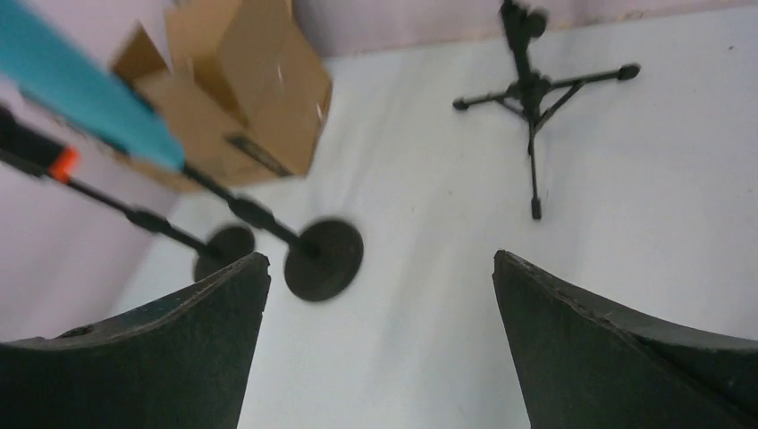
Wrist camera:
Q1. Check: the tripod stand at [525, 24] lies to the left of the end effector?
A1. No

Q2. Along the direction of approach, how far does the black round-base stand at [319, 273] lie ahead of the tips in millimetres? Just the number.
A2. 154

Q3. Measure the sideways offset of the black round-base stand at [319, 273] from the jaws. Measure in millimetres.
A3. left by 73

